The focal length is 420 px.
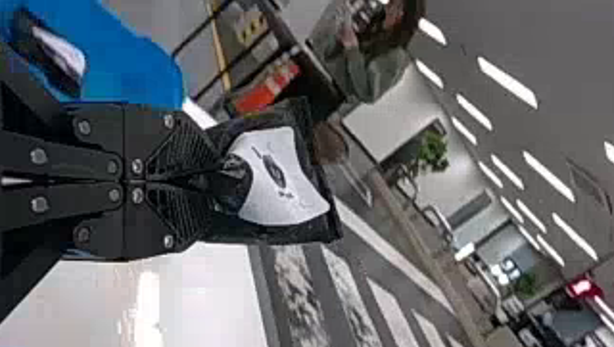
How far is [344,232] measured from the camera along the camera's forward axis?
14.204 ft

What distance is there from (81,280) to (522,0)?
4.26 m

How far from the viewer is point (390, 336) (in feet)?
10.66

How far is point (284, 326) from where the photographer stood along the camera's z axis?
6.923 ft

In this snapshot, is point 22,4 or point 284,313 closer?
point 22,4

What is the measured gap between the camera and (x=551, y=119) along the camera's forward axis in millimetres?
4962

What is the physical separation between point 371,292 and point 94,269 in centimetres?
347.0

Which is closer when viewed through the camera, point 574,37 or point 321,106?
point 321,106

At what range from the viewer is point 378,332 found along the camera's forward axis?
3.11 meters

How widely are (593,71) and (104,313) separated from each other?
13.543 ft

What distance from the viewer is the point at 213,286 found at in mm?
520

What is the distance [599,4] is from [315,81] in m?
2.25

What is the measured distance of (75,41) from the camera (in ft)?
2.10

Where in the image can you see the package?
(283, 181)

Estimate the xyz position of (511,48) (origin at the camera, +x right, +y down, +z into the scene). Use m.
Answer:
(2.350, -1.440, 4.575)

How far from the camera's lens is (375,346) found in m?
2.86

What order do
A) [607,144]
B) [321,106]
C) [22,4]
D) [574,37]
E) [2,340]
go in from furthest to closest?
[607,144] > [574,37] > [321,106] > [22,4] > [2,340]

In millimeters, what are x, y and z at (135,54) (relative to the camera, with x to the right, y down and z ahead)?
(-265, -185, 679)
